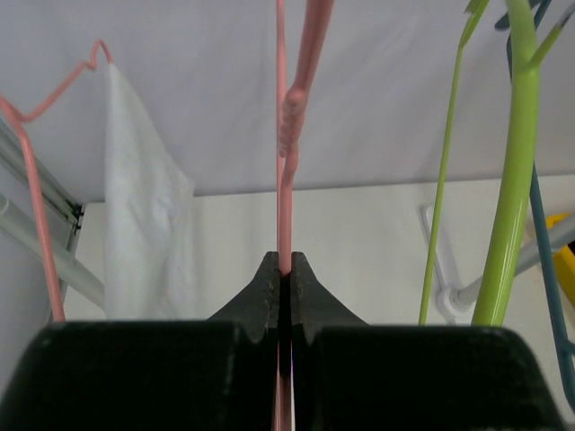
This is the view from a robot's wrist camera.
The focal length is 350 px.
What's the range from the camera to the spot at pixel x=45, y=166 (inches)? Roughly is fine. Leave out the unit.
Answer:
23
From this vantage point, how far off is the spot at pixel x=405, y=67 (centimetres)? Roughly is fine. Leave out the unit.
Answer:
48
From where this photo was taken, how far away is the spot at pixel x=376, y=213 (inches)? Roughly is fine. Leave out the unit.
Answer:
27
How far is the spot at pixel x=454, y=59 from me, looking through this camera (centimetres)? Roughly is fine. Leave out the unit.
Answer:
47
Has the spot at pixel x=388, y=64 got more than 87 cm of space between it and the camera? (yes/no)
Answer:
no
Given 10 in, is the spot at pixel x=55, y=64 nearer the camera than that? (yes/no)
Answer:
no
